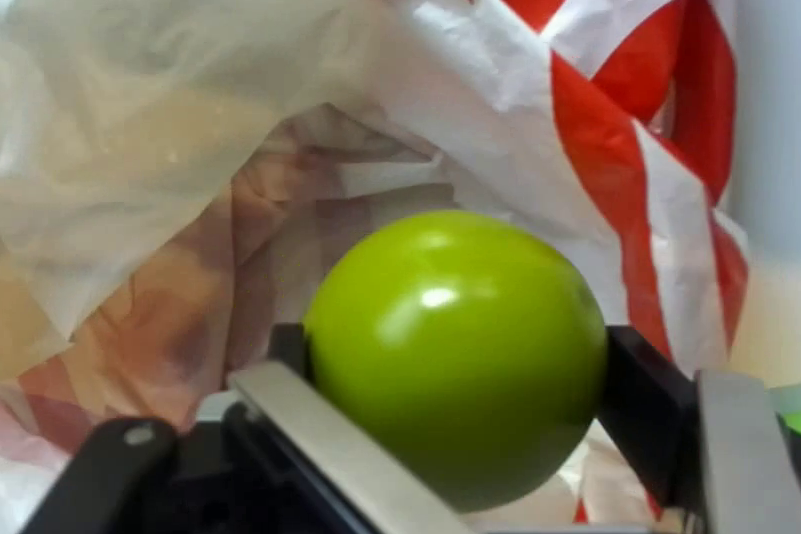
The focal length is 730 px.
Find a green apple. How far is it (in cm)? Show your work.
Location: (456, 324)
Endpoints: (353, 248), (578, 442)
Size in pixels = √((578 − 353)² + (442 − 248)²) = 297 px
True size ≈ 5.9 cm
Depth = focal length × true size / size in pixels = 730 × 5.9 / 297 = 14.5 cm
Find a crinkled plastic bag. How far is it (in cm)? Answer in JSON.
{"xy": [127, 94], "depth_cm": 21.2}
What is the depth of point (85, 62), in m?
0.201
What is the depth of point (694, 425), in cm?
12.9
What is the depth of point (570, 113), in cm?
19.9
